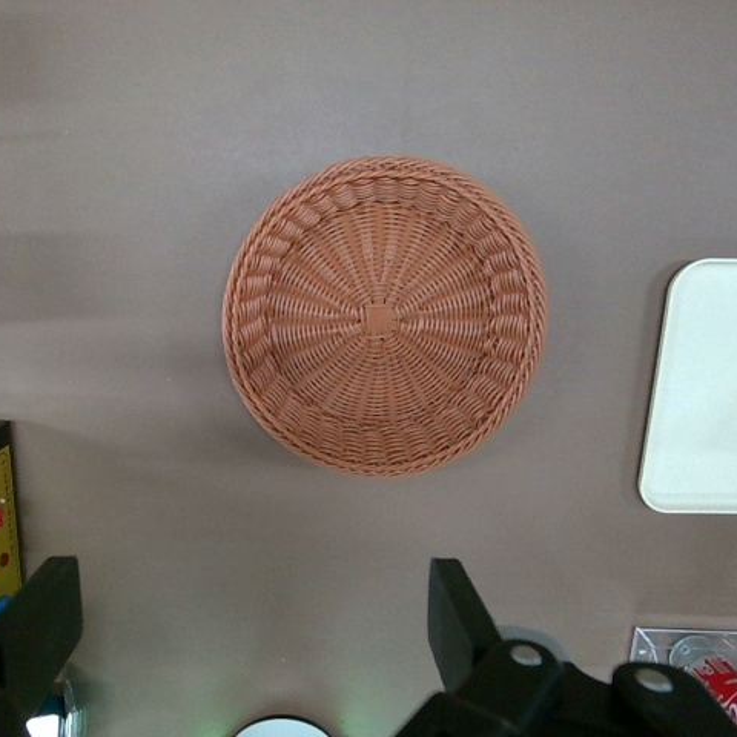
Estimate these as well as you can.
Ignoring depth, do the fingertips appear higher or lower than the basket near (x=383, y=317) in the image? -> lower
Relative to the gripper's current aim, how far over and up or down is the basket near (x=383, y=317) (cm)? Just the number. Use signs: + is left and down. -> (-9.2, -4.0)
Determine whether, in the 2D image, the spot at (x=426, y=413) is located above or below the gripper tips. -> above
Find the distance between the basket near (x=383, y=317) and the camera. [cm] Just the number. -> 58.1
